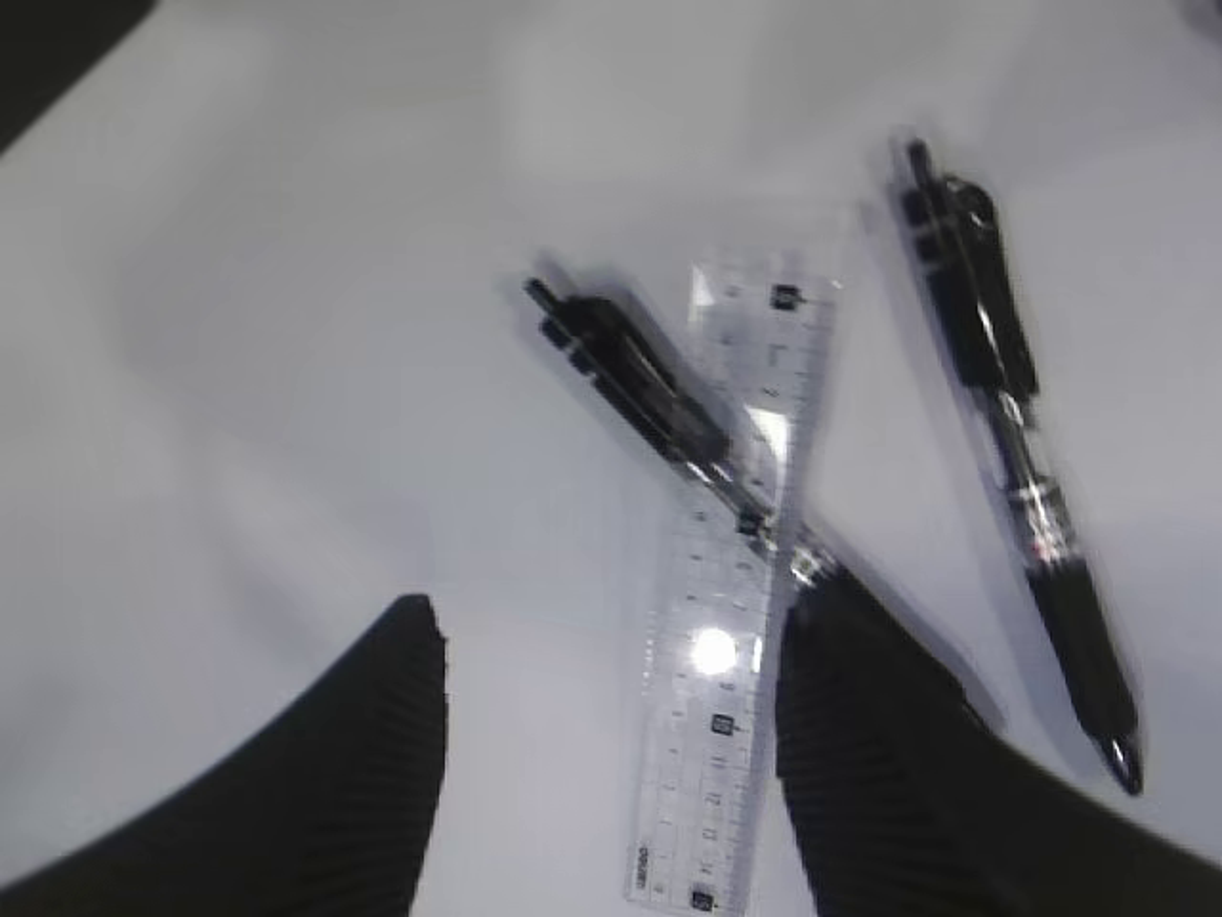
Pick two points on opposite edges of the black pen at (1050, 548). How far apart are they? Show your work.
Actual size: about 13.4 cm
Edges: (938, 174), (1122, 787)
Size in pixels = sqrt((1122 - 938)^2 + (787 - 174)^2) = 640 px
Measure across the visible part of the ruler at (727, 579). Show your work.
Actual size: about 2.9 cm
Edges: (668, 571), (793, 588)
Size in pixels = sqrt((793 - 668)^2 + (588 - 571)^2) = 126 px
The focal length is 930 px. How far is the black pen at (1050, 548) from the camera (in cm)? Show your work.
Depth = focal length * actual size / size in pixels = 930 * 13.4 / 640 = 19.5 cm
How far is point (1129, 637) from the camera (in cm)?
20.1
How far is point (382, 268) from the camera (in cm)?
22.3
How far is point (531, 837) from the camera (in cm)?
24.2
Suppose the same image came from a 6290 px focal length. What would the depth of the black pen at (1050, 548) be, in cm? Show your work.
Depth = focal length * actual size / size in pixels = 6290 * 13.4 / 640 = 131.7 cm
